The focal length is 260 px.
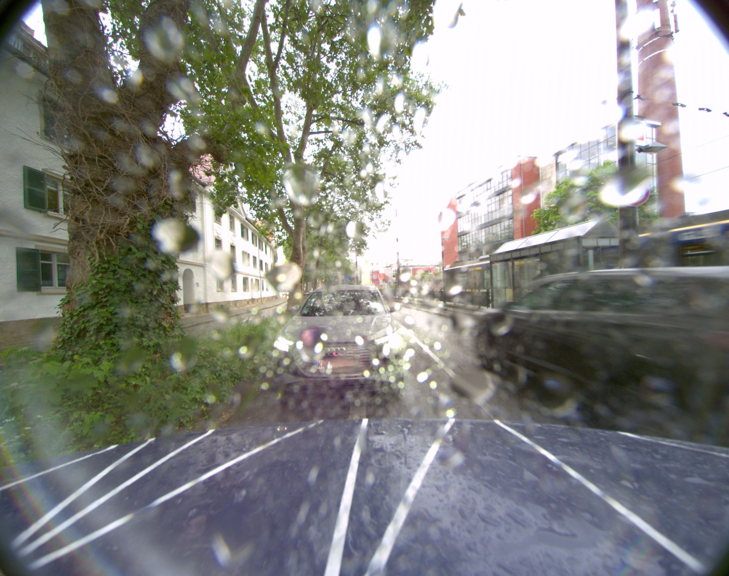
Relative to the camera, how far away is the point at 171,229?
11.5ft

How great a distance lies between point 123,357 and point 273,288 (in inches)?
1794

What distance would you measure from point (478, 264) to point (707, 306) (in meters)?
16.4

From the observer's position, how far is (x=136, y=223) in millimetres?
2986

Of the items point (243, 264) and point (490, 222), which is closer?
point (243, 264)

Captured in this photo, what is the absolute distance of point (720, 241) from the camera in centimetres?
665

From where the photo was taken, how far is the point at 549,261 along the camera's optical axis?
8.58 meters

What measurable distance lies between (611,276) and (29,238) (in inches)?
765

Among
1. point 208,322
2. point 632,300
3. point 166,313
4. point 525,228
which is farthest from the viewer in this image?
point 525,228

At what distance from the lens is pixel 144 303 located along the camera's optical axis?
120 inches

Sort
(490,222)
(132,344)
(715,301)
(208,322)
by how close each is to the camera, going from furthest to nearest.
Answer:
(490,222)
(208,322)
(132,344)
(715,301)

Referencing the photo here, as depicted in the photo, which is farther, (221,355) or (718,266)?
(718,266)

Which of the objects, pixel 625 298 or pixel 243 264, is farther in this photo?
pixel 243 264

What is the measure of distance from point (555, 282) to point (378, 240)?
41.3 ft

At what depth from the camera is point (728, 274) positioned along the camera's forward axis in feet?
22.1

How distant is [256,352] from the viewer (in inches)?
214

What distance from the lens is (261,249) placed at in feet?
122

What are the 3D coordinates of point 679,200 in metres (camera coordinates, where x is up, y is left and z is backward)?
(9.86, -34.38, -28.08)

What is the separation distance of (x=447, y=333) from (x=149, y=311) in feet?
26.5

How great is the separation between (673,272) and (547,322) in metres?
8.77

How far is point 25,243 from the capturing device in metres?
9.04

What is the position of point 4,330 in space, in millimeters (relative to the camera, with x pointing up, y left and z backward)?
(-1284, 11865, -8397)

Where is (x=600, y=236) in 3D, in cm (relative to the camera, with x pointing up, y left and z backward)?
(161, -698, -763)
